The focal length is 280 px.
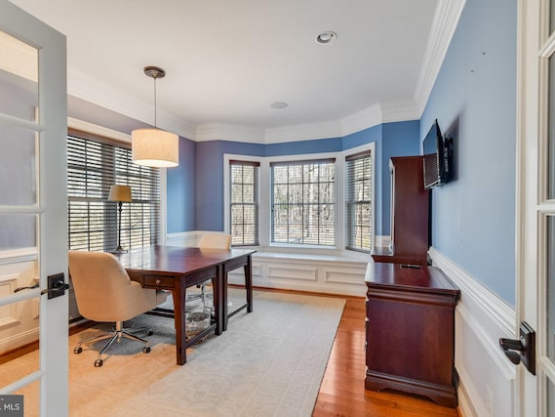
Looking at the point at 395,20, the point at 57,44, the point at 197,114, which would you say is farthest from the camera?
the point at 197,114

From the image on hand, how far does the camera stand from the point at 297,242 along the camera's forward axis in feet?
17.1

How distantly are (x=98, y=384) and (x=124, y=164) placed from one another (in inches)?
104

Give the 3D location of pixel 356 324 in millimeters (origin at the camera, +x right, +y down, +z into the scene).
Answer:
(912, 1352, 3344)

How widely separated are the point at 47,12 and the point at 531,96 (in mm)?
3009

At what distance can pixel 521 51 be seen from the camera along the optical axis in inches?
33.1

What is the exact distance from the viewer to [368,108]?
13.9ft

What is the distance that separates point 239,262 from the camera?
3.40m

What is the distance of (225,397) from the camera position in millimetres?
1992

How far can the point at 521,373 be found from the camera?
0.87 metres

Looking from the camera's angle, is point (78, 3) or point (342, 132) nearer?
point (78, 3)

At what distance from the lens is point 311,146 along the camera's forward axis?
16.6 ft

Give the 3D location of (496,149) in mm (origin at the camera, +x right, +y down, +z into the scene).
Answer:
(1005, -269, 1342)

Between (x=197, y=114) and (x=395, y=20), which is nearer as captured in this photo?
(x=395, y=20)

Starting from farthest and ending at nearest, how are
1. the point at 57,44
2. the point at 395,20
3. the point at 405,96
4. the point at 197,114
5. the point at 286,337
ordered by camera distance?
the point at 197,114 > the point at 405,96 > the point at 286,337 > the point at 395,20 > the point at 57,44

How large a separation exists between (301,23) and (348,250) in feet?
11.2

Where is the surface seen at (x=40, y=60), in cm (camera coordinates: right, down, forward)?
(-103, -64, 120)

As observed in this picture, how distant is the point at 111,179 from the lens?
358 centimetres

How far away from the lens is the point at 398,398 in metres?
2.03

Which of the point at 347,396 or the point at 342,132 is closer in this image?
the point at 347,396

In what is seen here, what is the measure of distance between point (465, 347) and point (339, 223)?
3160 millimetres

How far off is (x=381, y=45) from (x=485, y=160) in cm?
168

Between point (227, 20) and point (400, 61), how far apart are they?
69.3 inches
